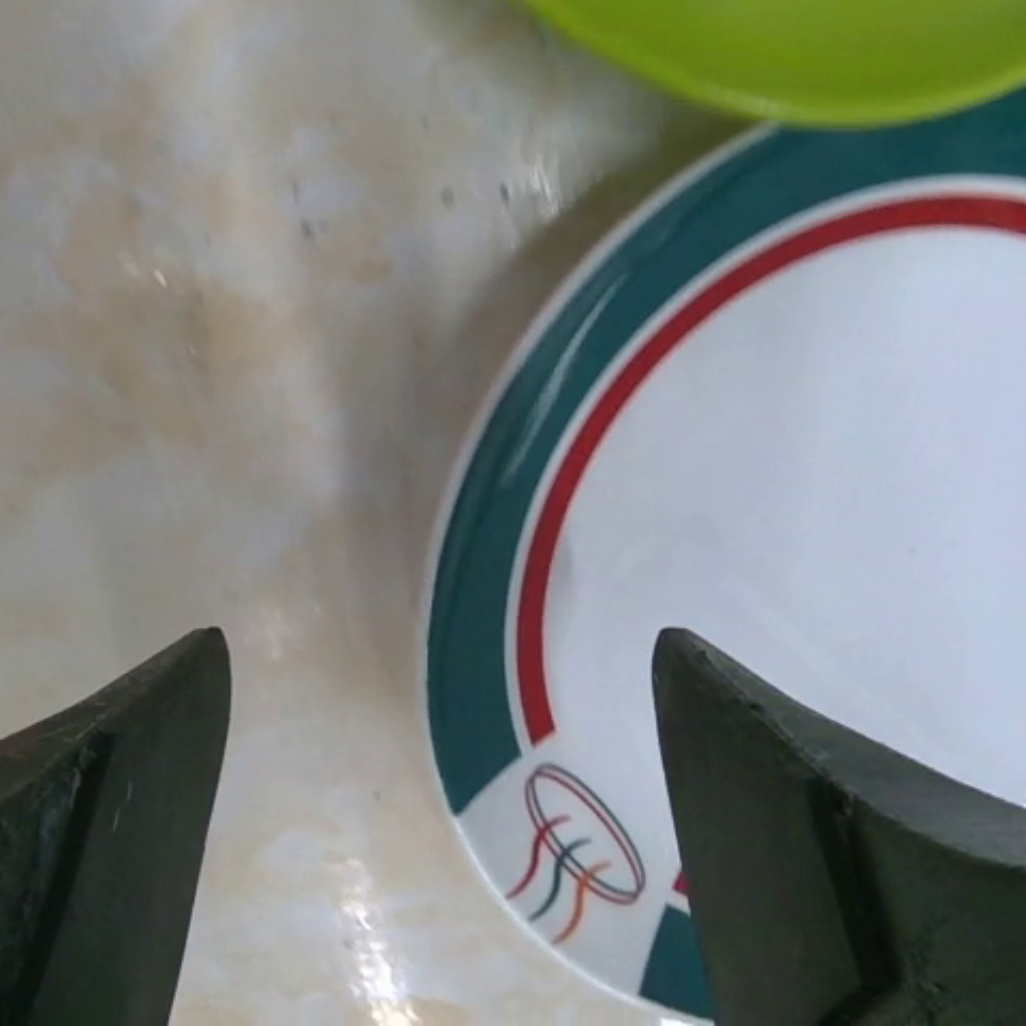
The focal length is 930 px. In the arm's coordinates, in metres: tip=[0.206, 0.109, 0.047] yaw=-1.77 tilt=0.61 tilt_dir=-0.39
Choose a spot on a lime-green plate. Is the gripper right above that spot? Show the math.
Lime-green plate: pixel (809, 63)
Going straight down, the gripper lands at: (432, 615)
Gap right in the picture ≈ 0.065 m
Gap up in the picture ≈ 0.093 m
Picture right, in the arm's axes = (cos(yaw), sin(yaw)) = (cos(-1.77), sin(-1.77)) = (-0.198, -0.980)
Picture up, in the arm's axes = (-sin(yaw), cos(yaw)) = (0.980, -0.198)
Move = gap right · picture right + gap up · picture up = 0.065 · (-0.198, -0.980) + 0.093 · (0.980, -0.198) = (0.078, -0.082) m
Target = tip + move = (0.206, 0.109) + (0.078, -0.082) = (0.284, 0.027) m
Distance to move = √(0.078² + (-0.082)²) = 0.113 m
Lined up (within 0.02 m)? 0.113 ≥ 0.02, so no
